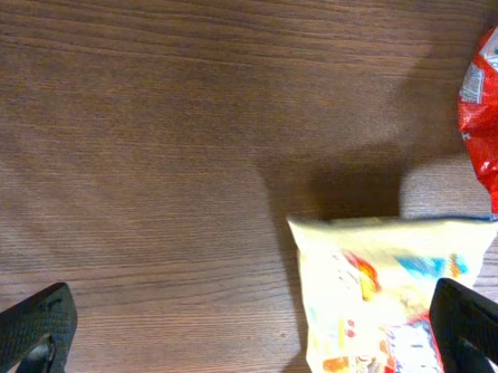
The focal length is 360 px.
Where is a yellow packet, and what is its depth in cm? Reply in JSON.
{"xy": [374, 261], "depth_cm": 21.9}
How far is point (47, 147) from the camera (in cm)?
22.3
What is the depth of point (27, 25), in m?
0.207
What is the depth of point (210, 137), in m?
0.240
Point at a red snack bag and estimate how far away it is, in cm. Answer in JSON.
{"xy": [489, 95], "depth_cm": 22.1}
